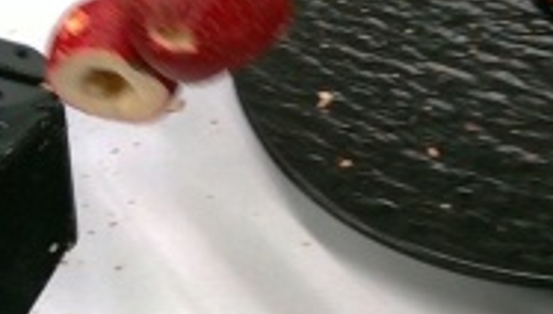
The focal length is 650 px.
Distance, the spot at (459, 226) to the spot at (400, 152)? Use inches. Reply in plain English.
They're about 1.1 inches apart.
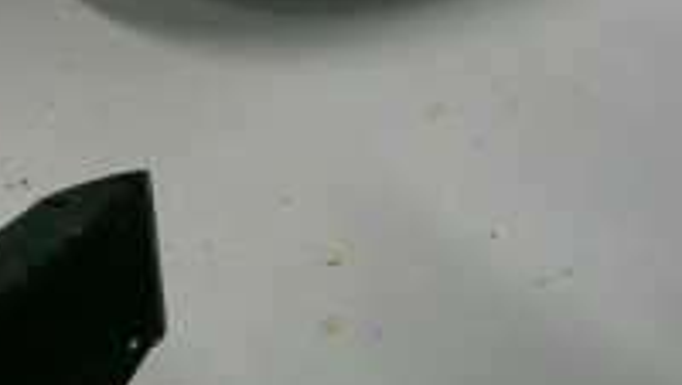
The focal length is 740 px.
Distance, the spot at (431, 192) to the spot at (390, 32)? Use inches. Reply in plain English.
They're about 1.9 inches apart.
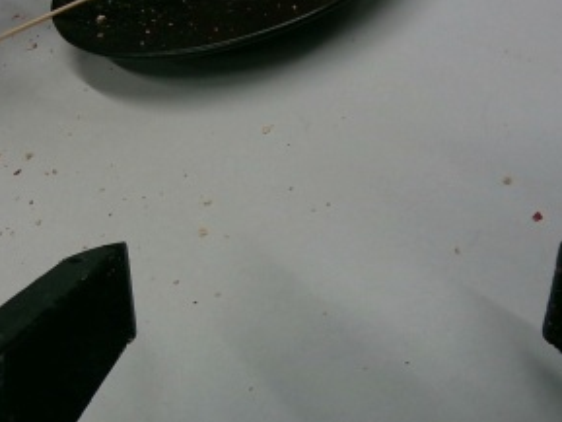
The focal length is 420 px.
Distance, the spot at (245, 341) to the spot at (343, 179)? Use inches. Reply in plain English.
They're about 2.5 inches apart.
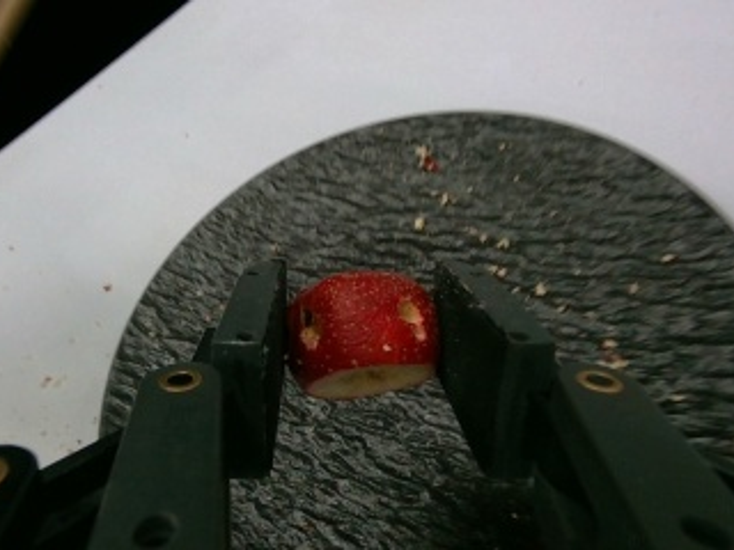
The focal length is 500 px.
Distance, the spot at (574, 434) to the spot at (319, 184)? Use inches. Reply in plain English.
They're about 6.8 inches apart.
